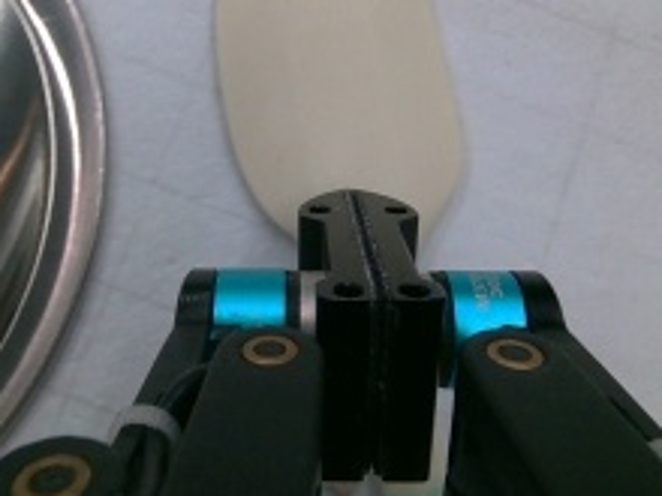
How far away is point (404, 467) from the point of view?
82 millimetres

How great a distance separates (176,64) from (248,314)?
0.205 ft

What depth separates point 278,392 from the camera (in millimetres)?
63

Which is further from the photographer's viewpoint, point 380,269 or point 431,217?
point 431,217

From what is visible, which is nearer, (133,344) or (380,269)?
(380,269)

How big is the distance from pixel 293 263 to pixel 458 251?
0.03 m

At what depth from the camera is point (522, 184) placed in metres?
0.12

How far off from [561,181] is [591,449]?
76 mm

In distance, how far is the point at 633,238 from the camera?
12.5 cm

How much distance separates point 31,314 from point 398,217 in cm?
6.4

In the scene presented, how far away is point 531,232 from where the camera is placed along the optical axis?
12.3cm

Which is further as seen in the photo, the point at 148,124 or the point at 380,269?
the point at 148,124

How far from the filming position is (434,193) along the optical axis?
12.1cm

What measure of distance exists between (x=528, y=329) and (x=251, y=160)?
0.06 meters

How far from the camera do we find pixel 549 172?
0.407 ft

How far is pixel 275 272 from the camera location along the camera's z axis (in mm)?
79

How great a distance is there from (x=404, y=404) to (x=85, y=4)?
0.09 metres

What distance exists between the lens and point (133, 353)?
11.2cm

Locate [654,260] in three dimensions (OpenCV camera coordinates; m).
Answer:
(0.060, 0.002, 0.125)

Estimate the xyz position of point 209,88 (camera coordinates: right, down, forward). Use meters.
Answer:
(-0.022, -0.029, 0.118)

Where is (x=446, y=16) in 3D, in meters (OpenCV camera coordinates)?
(0.022, -0.044, 0.125)
